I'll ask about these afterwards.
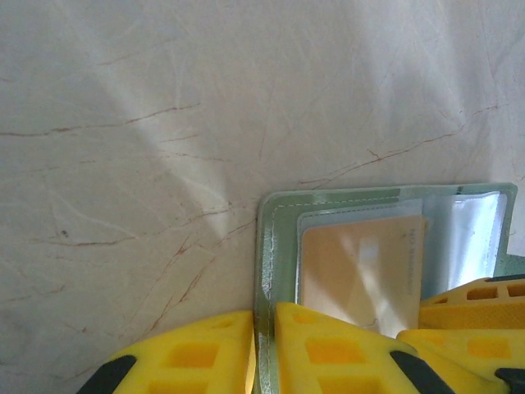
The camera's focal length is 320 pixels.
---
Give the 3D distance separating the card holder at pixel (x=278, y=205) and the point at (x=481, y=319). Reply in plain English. Roughly 3.4 in in a straight line.
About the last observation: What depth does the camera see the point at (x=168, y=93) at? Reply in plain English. It's about 2.7 in away.
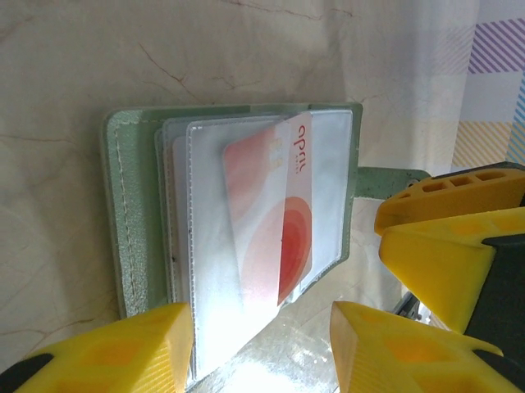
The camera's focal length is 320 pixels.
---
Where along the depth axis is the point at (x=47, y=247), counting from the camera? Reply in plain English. That's 3.1 in.
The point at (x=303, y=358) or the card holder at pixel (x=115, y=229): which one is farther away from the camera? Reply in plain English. The point at (x=303, y=358) is farther.
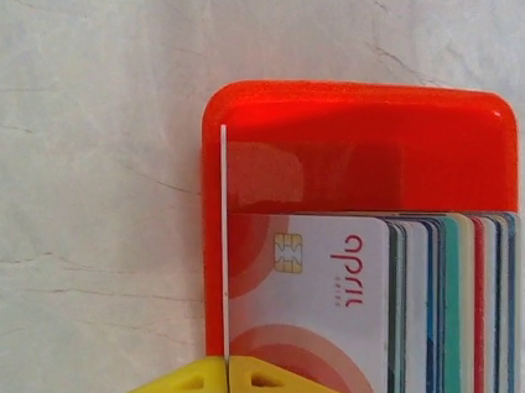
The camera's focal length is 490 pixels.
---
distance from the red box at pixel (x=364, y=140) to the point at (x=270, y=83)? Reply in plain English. About 1.4 in apart.
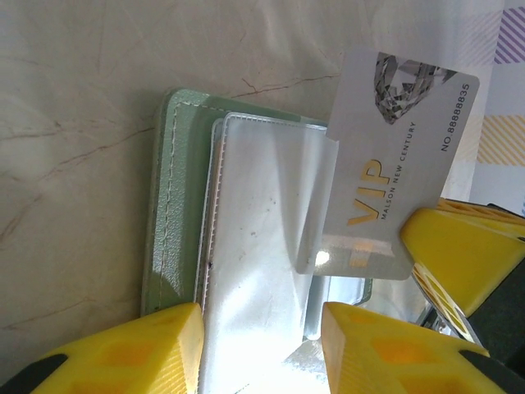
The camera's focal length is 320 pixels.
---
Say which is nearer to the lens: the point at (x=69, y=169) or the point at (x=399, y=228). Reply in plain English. The point at (x=69, y=169) is closest.
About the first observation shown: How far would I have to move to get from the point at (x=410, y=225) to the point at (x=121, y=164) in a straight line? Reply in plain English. Estimated: 4.0 in.
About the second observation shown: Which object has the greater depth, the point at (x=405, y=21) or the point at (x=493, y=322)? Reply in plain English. The point at (x=405, y=21), by depth.
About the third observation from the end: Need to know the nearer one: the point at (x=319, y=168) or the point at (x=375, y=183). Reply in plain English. It's the point at (x=319, y=168).
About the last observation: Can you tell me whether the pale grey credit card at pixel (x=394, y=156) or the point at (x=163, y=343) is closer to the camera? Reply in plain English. The point at (x=163, y=343), I think.
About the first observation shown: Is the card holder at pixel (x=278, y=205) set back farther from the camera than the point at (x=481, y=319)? no
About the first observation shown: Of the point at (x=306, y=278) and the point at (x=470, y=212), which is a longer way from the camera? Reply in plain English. The point at (x=470, y=212) is further away.
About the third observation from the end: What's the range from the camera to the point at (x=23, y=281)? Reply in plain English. 3.0 in from the camera.
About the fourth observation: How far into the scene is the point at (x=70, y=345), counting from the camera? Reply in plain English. Depth: 2.6 in.
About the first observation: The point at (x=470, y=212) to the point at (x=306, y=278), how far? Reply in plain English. I'd say 3.7 in.
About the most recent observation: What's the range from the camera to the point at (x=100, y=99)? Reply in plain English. Approximately 2.7 in.
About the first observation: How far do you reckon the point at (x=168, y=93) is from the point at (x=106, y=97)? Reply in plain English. That's roughly 0.5 in.
